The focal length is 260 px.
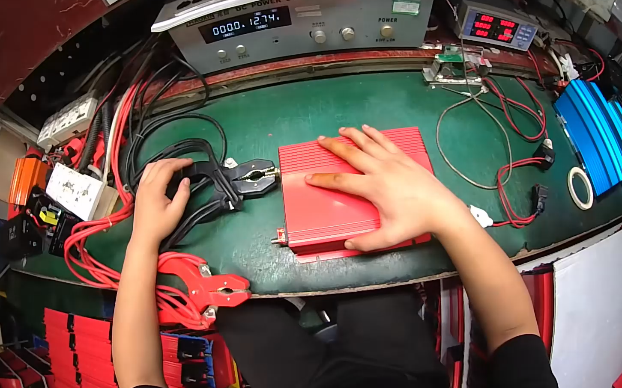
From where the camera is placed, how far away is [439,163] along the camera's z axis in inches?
15.72

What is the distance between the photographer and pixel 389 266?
0.358m

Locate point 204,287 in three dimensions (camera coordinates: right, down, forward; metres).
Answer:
(-0.150, 0.135, 0.338)

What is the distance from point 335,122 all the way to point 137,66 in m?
0.505

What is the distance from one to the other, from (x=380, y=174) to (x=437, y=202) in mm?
72

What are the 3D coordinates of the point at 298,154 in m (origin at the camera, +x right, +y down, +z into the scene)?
(-0.017, -0.052, 0.350)

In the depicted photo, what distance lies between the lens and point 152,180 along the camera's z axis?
0.340m

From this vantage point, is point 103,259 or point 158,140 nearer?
point 103,259

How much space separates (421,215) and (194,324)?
0.328 m

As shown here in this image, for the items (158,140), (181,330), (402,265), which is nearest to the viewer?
(402,265)

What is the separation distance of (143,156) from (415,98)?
21.69 inches

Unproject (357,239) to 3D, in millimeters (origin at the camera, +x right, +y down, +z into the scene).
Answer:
(54, 52, 302)

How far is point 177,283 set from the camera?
1.193 ft

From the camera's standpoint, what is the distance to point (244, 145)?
1.439 feet

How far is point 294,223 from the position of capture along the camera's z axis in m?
0.320

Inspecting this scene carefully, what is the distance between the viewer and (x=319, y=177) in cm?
32.2

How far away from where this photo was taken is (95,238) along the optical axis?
15.49 inches

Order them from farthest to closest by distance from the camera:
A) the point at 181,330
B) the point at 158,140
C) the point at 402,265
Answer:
1. the point at 181,330
2. the point at 158,140
3. the point at 402,265

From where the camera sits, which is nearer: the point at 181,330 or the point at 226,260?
the point at 226,260

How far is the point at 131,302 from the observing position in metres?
0.278

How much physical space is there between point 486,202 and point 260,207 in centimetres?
37.2

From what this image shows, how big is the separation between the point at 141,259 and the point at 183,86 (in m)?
0.329
